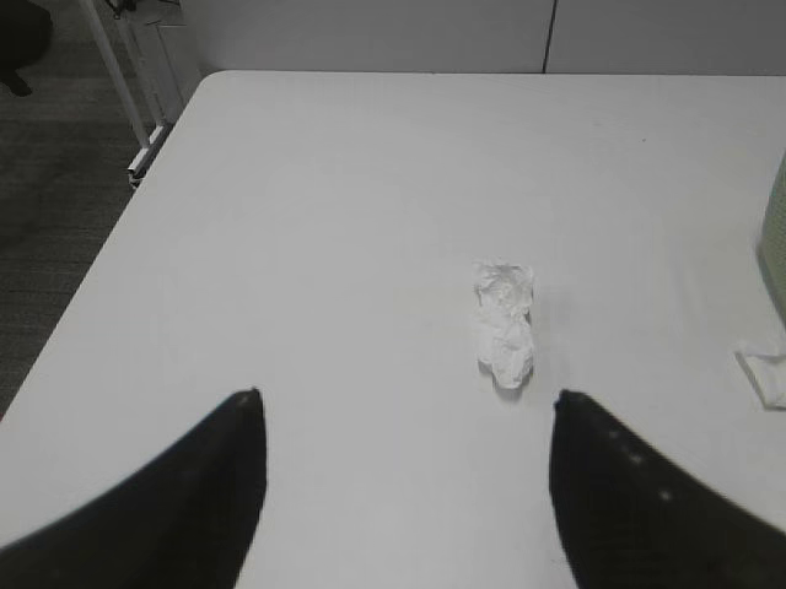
Which way should the end effector shift to line up with the crumpled tissue, left or right?
=> right
How far in front of the end effector tip, along its axis, is the crumpled tissue?
=> 10.8 in
